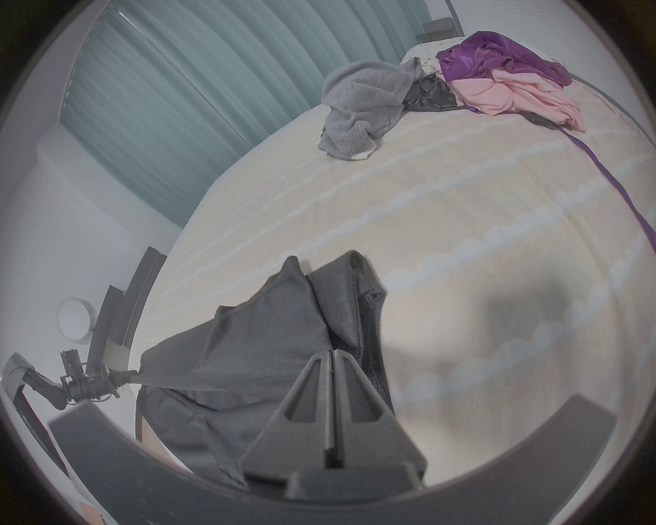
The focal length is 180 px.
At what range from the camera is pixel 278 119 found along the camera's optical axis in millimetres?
1097

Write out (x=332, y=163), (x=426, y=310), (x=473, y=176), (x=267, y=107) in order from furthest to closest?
(x=267, y=107), (x=332, y=163), (x=473, y=176), (x=426, y=310)

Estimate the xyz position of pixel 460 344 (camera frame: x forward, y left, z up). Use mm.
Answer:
(87, -81, -50)

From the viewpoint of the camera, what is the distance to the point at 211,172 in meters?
1.417

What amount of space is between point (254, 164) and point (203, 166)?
1281 mm

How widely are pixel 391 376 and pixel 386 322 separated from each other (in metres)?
0.037

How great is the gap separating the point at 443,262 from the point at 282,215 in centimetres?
22.8

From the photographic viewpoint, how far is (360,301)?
127 millimetres

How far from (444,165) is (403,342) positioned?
0.183 metres

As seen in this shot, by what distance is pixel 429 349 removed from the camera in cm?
9.5

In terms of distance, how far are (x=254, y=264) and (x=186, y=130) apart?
1.782 meters

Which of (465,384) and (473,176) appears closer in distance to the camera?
(465,384)

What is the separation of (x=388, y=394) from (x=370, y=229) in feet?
0.448

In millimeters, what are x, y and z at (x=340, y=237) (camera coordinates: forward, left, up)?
(180, -13, 26)

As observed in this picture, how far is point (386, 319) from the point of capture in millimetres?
119

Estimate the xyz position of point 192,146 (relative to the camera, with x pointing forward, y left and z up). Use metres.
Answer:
(1.165, 1.215, 1.048)

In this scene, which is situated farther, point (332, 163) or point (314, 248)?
point (332, 163)

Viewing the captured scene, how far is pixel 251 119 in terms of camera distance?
3.518 feet

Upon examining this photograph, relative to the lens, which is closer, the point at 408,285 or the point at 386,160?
the point at 408,285

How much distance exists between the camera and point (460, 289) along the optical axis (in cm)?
10.2

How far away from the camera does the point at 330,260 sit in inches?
6.74

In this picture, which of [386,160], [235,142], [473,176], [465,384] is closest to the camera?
[465,384]

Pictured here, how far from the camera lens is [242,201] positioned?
419 millimetres
